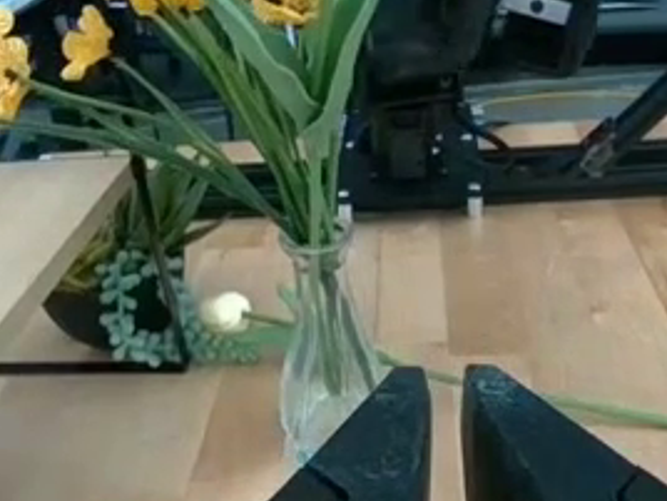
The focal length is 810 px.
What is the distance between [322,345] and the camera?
0.387 metres

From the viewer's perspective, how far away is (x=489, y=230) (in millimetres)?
633

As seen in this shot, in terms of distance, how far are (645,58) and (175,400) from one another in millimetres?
683

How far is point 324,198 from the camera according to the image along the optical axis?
339mm

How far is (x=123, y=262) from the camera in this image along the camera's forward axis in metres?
0.497

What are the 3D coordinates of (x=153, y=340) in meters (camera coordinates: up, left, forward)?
(-0.056, 0.113, 0.505)

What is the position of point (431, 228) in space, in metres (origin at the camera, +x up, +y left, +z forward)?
(0.018, -0.079, 0.646)

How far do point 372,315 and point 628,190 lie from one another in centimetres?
26.0

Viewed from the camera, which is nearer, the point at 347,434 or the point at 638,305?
the point at 347,434

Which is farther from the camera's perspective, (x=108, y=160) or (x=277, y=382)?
(x=277, y=382)

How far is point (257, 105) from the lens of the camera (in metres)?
0.311

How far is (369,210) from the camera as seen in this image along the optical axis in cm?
67.1

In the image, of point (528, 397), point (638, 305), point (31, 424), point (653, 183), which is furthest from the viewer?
point (653, 183)

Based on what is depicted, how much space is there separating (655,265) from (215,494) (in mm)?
347

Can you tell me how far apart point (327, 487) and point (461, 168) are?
62.0cm

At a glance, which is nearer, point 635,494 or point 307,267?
point 635,494

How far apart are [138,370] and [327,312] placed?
0.634ft

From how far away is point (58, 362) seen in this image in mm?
526

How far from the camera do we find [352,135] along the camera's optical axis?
2.366 feet

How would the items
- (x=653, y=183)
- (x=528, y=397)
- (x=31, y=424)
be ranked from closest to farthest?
1. (x=528, y=397)
2. (x=31, y=424)
3. (x=653, y=183)

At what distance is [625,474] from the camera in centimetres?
7.3

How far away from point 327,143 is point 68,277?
244mm

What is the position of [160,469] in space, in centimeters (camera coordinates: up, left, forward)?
(-11.8, 9.3, 43.3)
